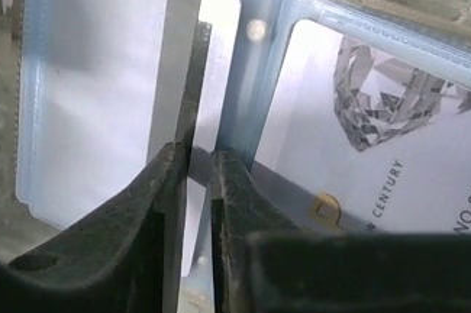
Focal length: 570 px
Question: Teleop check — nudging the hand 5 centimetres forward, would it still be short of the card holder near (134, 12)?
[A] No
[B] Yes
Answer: A

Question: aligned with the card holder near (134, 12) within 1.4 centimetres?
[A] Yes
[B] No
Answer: B

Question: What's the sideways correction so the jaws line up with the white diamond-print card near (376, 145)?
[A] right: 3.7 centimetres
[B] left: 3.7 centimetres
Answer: A

